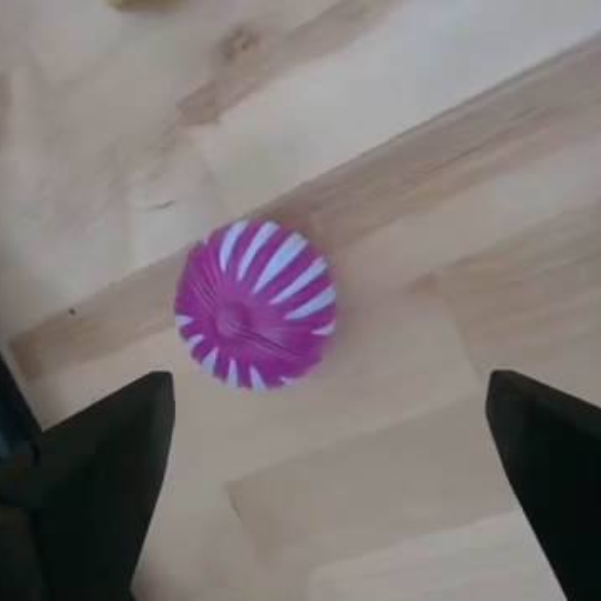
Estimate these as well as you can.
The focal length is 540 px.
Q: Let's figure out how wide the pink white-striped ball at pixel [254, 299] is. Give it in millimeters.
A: 50 millimeters
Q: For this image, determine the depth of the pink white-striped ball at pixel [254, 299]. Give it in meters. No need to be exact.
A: 0.16 meters
